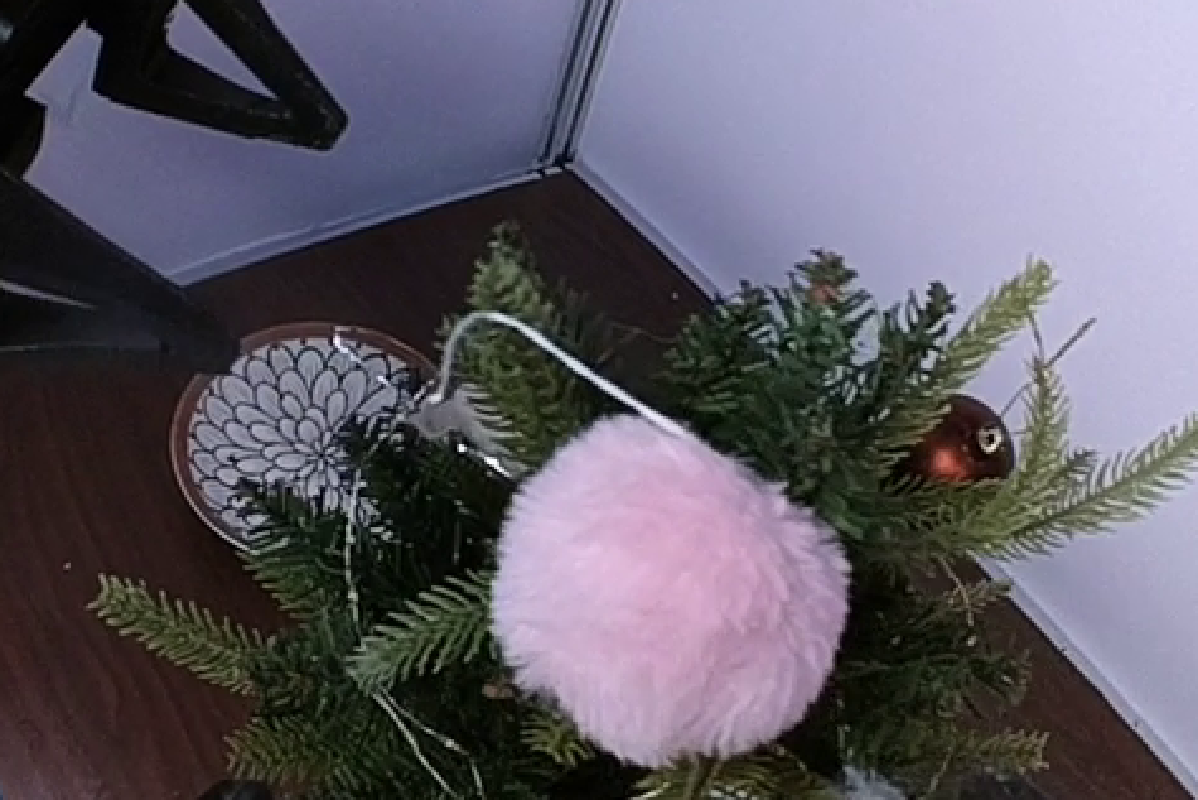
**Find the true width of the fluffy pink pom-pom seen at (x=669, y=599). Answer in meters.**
0.06 meters

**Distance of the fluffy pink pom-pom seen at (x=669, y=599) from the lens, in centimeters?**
Around 12 centimeters.

